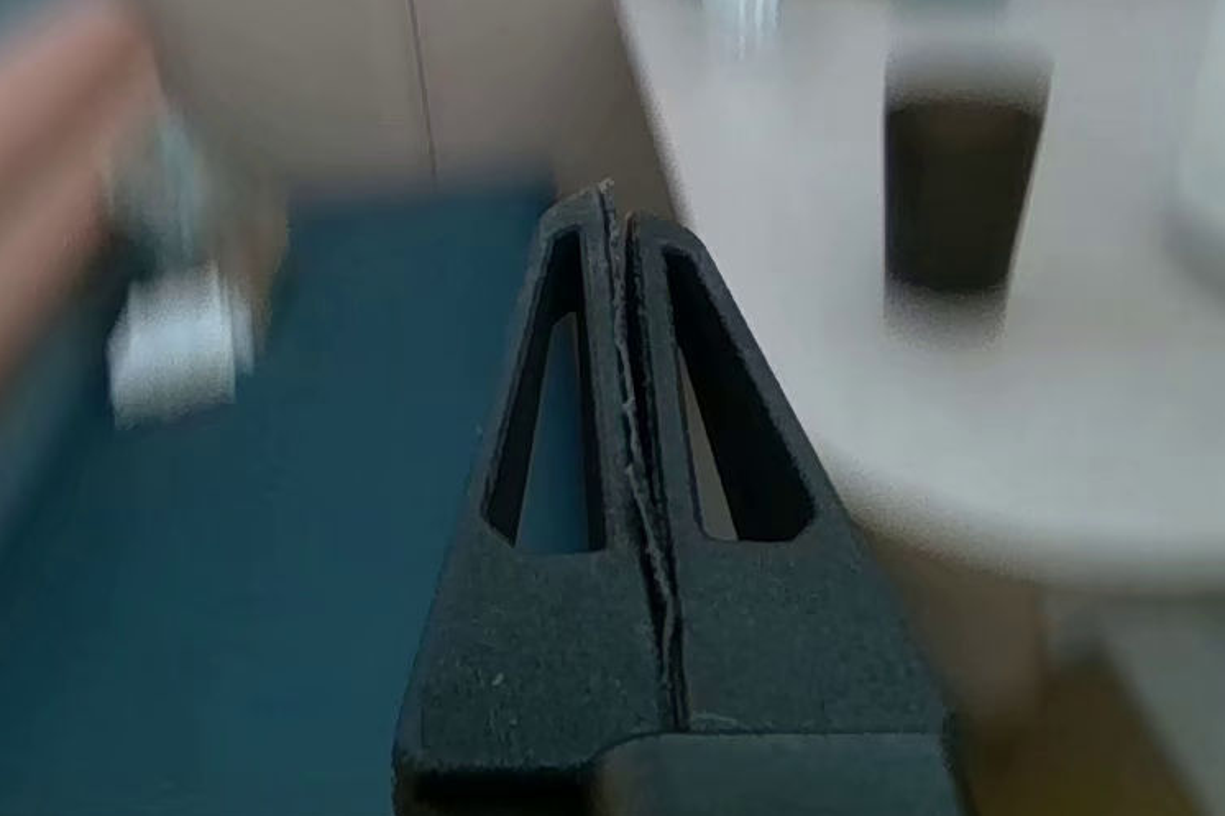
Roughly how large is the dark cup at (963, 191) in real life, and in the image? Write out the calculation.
Actual size ≈ 10.5 cm
Opposite edges: (963, 91), (963, 294)
Size in pixels = 294 - 91 = 203 px
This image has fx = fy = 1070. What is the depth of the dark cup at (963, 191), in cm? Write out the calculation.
Distance from the camera = focal length × actual size / size in pixels = 1070 × 10.5 / 203 = 55.3 cm
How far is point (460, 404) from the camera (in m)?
1.080
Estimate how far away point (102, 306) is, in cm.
119.6
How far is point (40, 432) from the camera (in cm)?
104.5
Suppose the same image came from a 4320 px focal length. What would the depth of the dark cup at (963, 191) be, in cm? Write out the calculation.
Distance from the camera = focal length × actual size / size in pixels = 4320 × 10.5 / 203 = 223.4 cm
